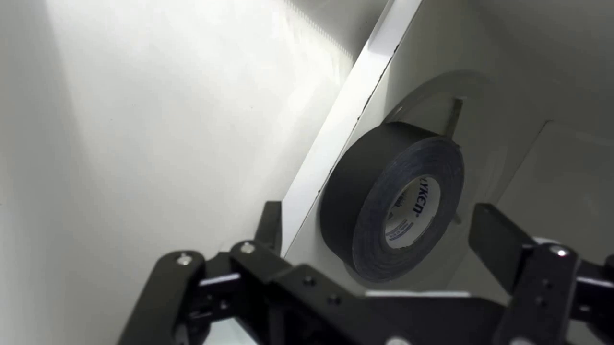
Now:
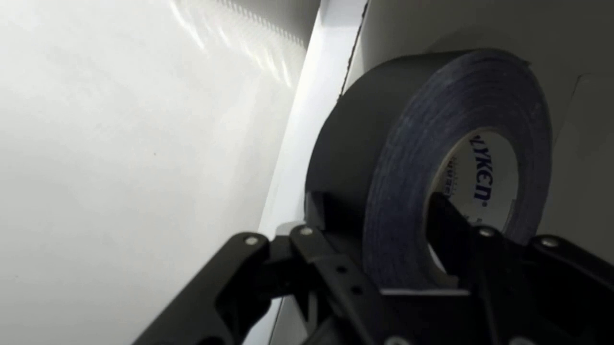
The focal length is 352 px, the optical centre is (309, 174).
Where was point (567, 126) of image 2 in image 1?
[530, 156]
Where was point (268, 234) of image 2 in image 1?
[304, 176]
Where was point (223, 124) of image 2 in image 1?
[293, 99]
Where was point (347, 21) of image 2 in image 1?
[383, 50]
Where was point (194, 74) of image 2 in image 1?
[285, 65]
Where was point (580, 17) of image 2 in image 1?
[550, 76]
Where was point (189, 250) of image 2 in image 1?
[253, 174]
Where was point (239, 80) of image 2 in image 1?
[309, 73]
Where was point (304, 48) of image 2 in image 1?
[352, 61]
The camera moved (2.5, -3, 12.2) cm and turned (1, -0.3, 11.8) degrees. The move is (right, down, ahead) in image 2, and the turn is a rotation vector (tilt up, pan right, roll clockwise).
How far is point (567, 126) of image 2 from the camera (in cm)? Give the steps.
In image 1: (530, 156)
Lens distortion: small
Without the rotation = (530, 156) rotated by (-1, 0.3, -11.8) degrees = (524, 117)
Parallax in x = 524 - 567 = -43 px
Pixels from centre = 524 - 309 = 215 px
Depth = (focal length × move right - pixels from centre × move ahead) / parallax = (352 × 2.5 - 215 × 12.2) / (-43) = (880 - 2623) / (-43) = -1743 / (-43) = 40.5 cm
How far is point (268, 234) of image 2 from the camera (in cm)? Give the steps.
In image 1: (304, 176)
Lens distortion: small
Without the rotation = (304, 176) rotated by (-1, 0.3, -11.8) degrees = (307, 183)
Parallax in y = 183 - 234 = -51 px
Pixels from centre = 183 - 174 = 9 px
Depth = (focal length × move down - pixels from centre × move ahead) / parallax = (352 × (-3) - 9 × 12.2) / (-51) = (-1056 - 109.8) / (-51) = -1165.8 / (-51) = 22.9 cm
